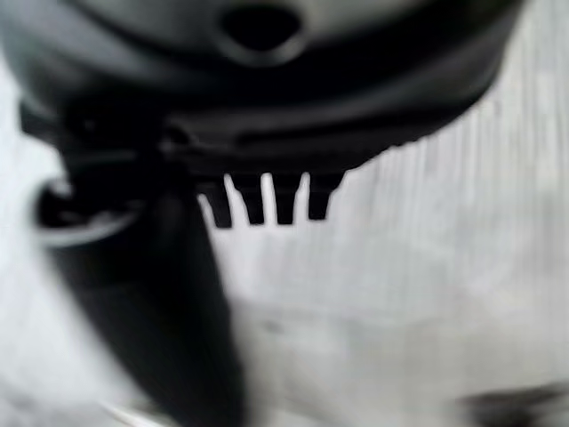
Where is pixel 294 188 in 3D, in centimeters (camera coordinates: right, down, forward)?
(0.5, -1.4, 11.0)

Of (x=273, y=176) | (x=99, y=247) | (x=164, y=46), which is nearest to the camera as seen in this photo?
(x=164, y=46)

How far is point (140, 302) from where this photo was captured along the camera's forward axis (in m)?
0.08

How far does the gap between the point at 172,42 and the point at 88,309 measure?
0.07 metres

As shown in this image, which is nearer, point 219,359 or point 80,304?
point 80,304

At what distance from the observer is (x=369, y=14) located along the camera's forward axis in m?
0.04

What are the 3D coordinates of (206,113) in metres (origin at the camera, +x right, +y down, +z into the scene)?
(-0.014, -0.020, 0.049)

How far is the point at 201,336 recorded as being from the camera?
94mm

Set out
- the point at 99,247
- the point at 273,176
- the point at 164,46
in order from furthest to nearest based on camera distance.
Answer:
1. the point at 273,176
2. the point at 99,247
3. the point at 164,46

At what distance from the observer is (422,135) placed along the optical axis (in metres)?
0.06

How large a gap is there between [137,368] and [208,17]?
9.8 centimetres

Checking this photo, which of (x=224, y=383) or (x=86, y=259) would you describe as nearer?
(x=86, y=259)

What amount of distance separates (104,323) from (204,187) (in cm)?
4.9

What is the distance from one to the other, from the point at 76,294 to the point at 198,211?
4.1 centimetres

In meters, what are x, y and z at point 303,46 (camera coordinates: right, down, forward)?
(0.003, -0.029, 0.045)

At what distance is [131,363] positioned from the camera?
8.7 centimetres

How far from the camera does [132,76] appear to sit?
4.4 centimetres

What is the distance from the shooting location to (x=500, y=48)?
63 millimetres

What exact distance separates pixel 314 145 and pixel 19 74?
55mm

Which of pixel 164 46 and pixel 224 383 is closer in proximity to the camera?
pixel 164 46

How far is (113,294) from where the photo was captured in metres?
0.07

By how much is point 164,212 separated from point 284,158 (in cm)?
3.3

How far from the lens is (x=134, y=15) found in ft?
0.13
